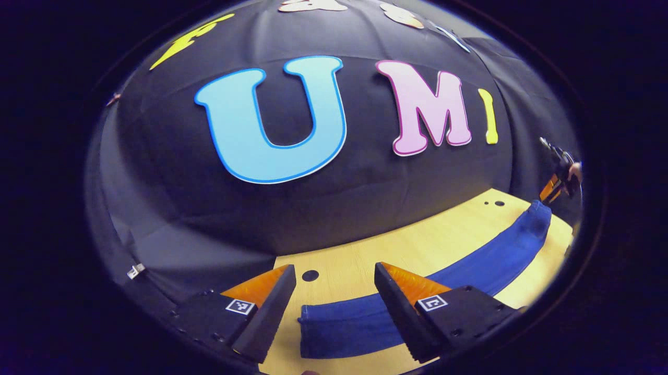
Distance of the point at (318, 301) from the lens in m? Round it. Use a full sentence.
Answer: From the viewpoint of this photo, the point at (318, 301) is 0.35m away.
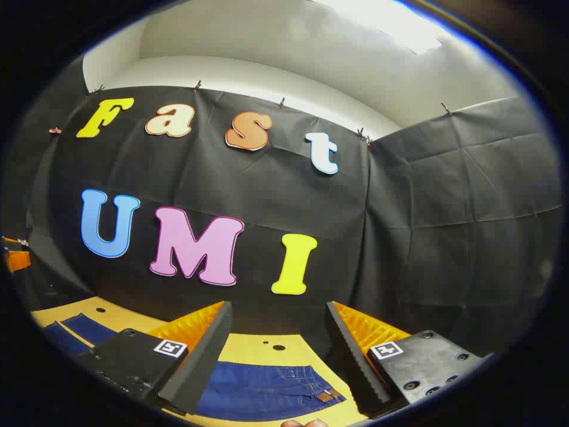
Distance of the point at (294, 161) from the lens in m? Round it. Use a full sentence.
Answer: From the viewpoint of this photo, the point at (294, 161) is 0.83m away.
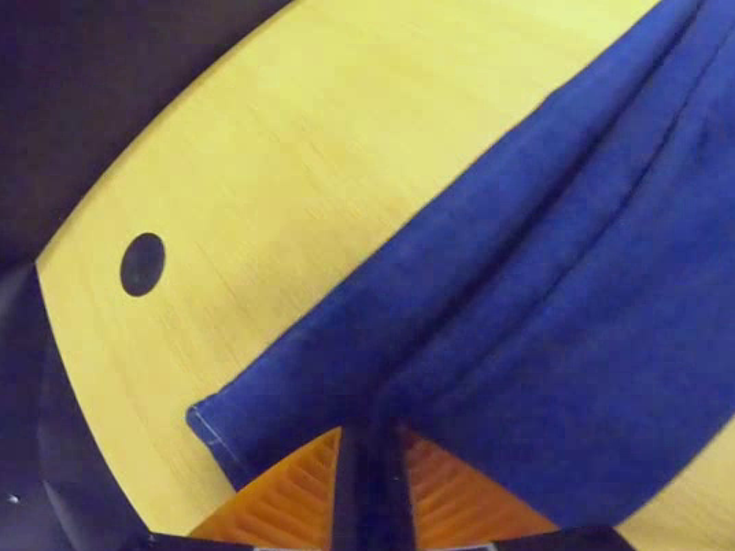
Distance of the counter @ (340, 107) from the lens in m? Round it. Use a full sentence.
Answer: From the viewpoint of this photo, the counter @ (340, 107) is 0.27m away.
